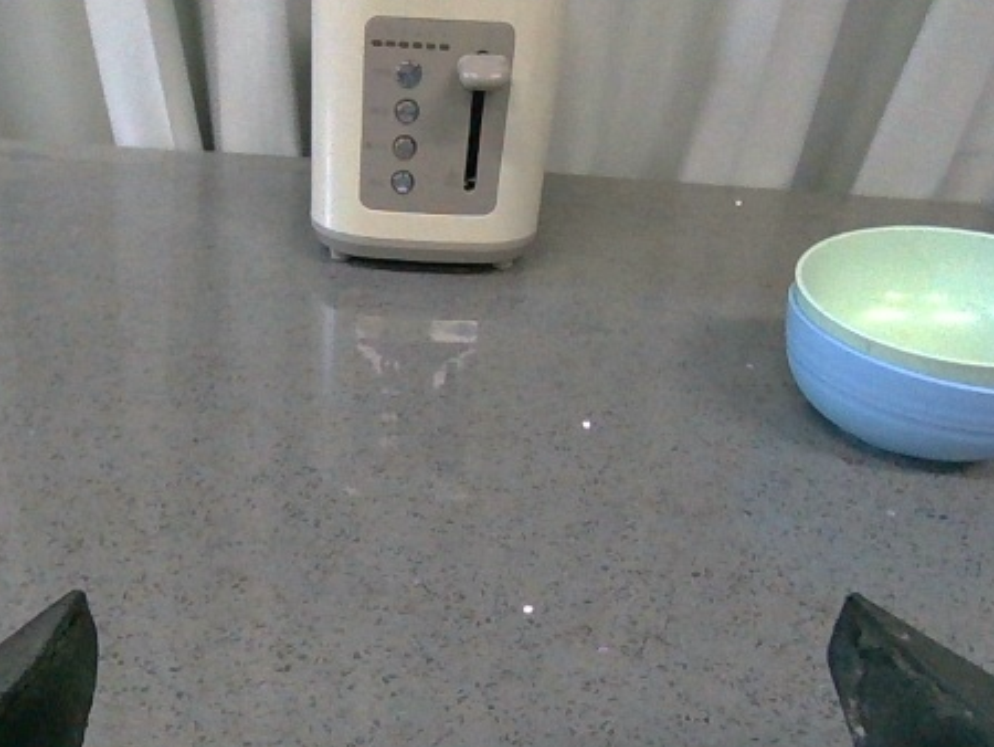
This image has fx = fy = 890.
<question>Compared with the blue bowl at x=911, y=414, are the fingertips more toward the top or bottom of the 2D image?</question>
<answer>bottom</answer>
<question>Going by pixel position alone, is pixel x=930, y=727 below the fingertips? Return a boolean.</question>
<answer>true</answer>
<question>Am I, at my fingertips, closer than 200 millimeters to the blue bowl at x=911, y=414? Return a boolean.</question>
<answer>false</answer>
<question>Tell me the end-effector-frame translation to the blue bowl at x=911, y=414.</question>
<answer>221 millimeters to the right, 108 millimeters down, 250 millimeters forward</answer>
